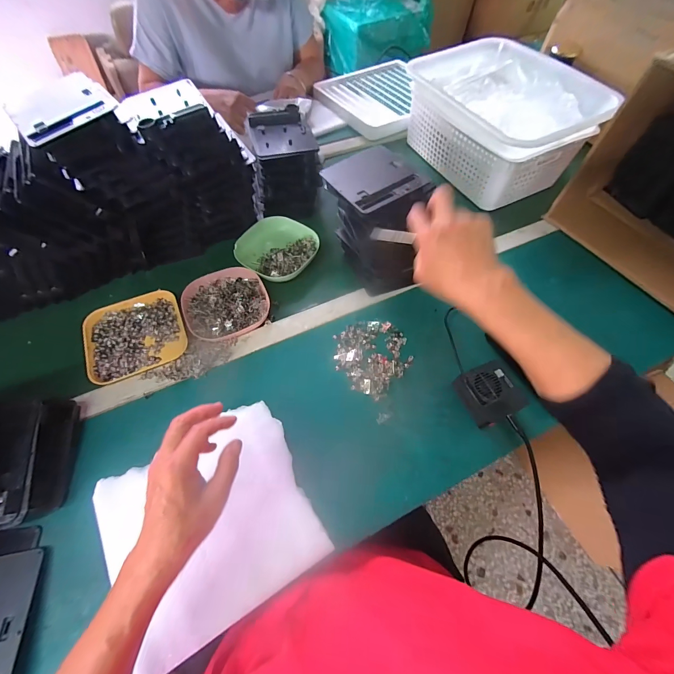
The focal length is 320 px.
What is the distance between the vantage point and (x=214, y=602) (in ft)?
1.14

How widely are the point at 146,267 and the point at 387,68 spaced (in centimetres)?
90.1

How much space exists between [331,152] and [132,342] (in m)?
0.62

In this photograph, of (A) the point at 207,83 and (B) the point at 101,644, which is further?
(A) the point at 207,83

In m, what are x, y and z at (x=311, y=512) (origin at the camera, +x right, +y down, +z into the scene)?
(-0.031, 0.217, 0.391)

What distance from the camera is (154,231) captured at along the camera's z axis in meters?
0.55

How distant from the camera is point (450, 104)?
25.49 inches

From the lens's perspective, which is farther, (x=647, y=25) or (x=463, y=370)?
(x=647, y=25)

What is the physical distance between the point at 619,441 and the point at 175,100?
2.300ft

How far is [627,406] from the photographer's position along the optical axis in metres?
0.27

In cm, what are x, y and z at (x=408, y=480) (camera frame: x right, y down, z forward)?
(9.6, 19.3, 42.5)

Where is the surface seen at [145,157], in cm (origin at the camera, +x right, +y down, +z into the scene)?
(-28.8, -27.0, 47.5)

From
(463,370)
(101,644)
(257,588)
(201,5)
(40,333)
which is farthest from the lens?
(201,5)

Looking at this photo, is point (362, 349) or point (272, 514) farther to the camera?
point (362, 349)

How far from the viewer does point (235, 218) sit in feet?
1.99

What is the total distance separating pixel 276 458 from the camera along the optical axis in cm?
41.9

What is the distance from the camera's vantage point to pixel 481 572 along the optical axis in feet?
3.12

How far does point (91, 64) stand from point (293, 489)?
86.39 inches

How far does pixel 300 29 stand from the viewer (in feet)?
2.85

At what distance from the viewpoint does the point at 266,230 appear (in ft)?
2.04

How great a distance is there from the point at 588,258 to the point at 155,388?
81.4 cm

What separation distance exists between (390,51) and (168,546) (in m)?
2.22

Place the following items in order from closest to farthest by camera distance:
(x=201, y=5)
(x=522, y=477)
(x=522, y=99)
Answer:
(x=522, y=99) → (x=201, y=5) → (x=522, y=477)
